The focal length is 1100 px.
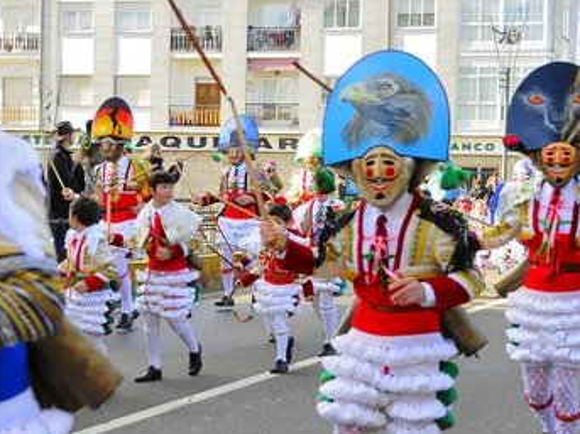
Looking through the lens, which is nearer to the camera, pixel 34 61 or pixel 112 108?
pixel 112 108

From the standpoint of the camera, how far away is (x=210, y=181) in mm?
48290

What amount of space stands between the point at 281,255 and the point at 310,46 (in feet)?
139

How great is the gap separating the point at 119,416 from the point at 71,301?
162 centimetres

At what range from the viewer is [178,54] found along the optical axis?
48515mm

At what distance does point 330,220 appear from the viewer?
18.6 feet

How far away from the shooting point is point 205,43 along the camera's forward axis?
4866cm

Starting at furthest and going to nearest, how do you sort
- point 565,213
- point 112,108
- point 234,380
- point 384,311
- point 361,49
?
point 361,49 > point 112,108 > point 234,380 > point 565,213 > point 384,311

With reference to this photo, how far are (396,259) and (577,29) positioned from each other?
156ft

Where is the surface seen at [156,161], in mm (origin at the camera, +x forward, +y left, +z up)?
(14025, 1703, 711)

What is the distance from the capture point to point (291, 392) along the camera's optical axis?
933cm

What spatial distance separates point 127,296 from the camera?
1366cm

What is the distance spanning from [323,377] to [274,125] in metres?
43.1

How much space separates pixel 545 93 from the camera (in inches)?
280

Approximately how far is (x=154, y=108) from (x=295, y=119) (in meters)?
6.34

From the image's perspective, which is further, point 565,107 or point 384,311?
point 565,107

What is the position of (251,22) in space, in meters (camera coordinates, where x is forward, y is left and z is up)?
(48.57, 1.72, 8.59)

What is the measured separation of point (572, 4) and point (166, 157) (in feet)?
63.8

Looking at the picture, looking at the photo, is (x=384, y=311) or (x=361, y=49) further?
(x=361, y=49)

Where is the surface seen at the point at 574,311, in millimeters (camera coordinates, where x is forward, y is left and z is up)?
(6685, -1738, -579)

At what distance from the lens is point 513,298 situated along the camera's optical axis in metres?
6.94

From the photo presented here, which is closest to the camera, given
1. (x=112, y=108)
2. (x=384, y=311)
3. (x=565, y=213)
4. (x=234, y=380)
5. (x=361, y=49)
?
(x=384, y=311)

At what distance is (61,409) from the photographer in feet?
10.4
